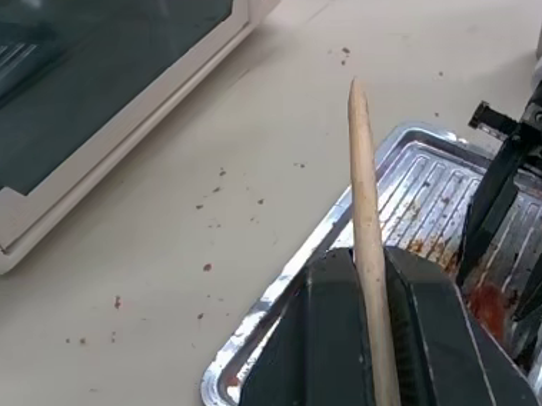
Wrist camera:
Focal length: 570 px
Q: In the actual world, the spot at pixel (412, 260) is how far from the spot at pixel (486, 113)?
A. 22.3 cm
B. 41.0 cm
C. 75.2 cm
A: A
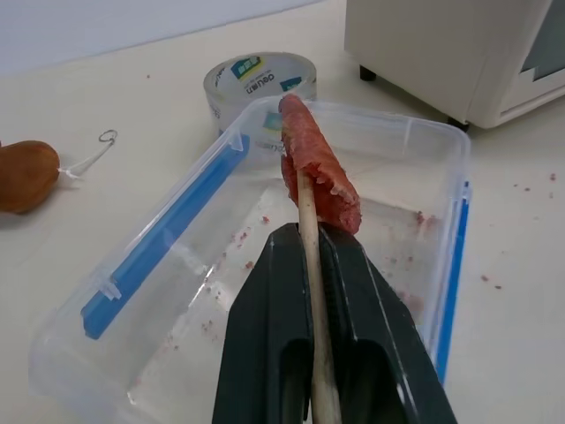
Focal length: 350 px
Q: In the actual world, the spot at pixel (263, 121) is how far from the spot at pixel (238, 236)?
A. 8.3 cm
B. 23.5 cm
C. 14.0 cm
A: A
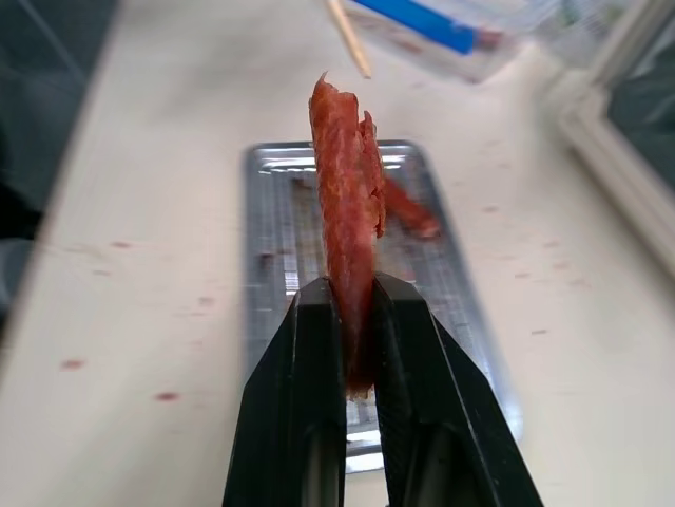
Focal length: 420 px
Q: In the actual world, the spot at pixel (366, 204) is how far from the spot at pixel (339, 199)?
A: 0.6 cm
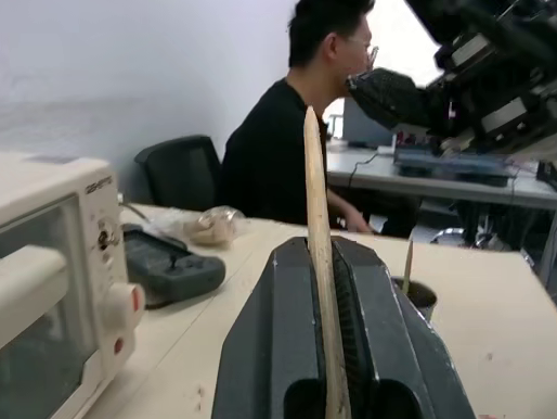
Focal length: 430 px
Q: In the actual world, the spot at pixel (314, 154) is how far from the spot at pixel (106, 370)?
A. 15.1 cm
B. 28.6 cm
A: B
